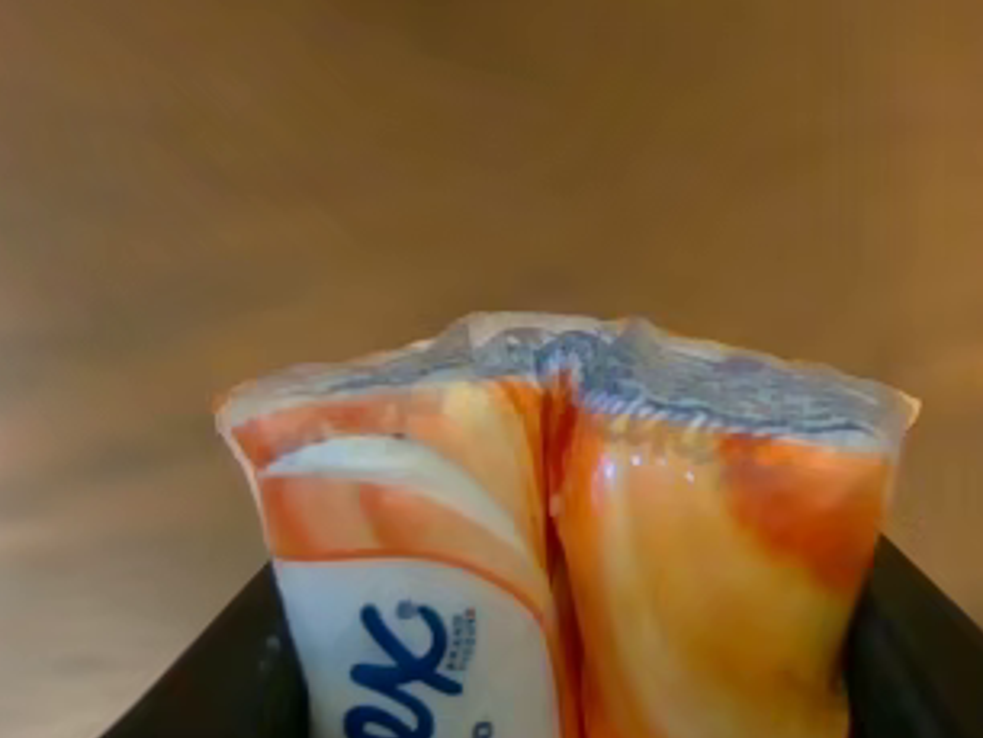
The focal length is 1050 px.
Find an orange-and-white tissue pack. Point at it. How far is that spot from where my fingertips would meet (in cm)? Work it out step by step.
Where the fingertips would meet: pixel (554, 600), depth ≈ 9.5 cm
Orange-and-white tissue pack: pixel (570, 492), depth ≈ 7.5 cm
Forward = object depth - fingertip depth = 7.5 - 9.5 = -2.0 cm
Right of the fingertips ≈ 0.1 cm
Down from the fingertips ≈ -1.5 cm
Total distance = √(forward² + right² + down²) = √((-2.0)² + 0.1² + (-1.5)²) = 2.5 cm
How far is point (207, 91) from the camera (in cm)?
19.2
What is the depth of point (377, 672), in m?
0.07
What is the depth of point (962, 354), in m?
0.29
